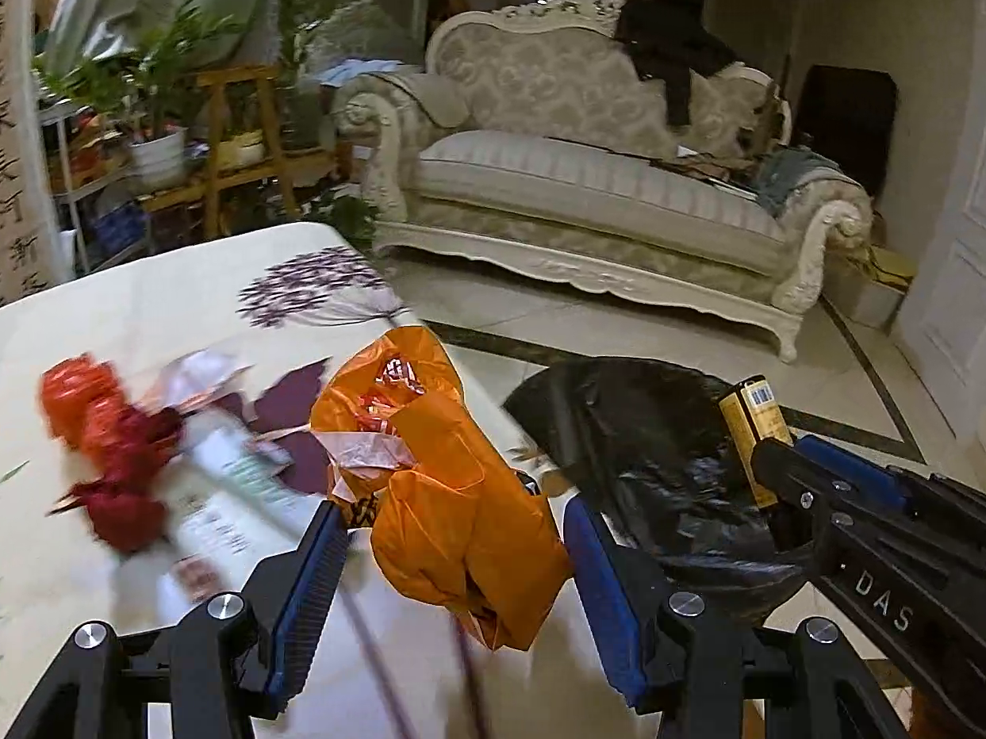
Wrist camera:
[request] In the real world, how wide is the orange bag @ (463, 542)?
(A) 3.5 cm
(B) 2.0 cm
[reply] A
